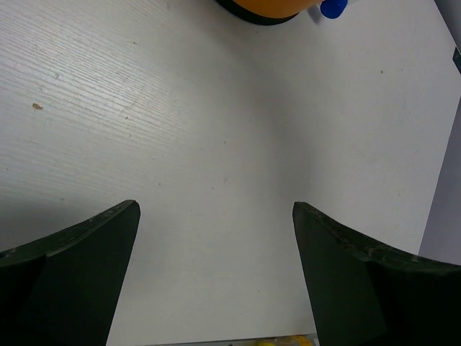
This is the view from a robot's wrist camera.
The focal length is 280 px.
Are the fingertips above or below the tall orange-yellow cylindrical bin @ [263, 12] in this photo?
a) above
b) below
b

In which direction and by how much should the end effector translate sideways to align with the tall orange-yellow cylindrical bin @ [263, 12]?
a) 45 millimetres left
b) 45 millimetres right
b

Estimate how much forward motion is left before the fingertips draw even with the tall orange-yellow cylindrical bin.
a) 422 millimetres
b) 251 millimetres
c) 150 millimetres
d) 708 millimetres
b

